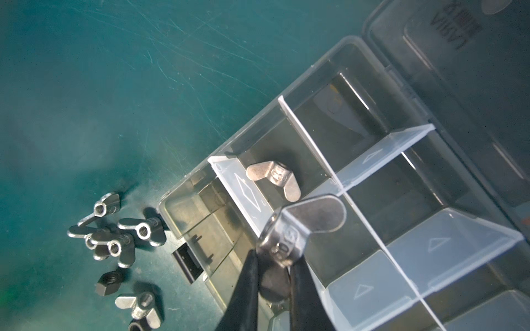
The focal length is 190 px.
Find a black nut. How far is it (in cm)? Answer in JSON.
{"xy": [111, 279], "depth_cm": 21.7}
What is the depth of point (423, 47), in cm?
11.6
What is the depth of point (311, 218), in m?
0.079
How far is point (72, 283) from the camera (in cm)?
23.8
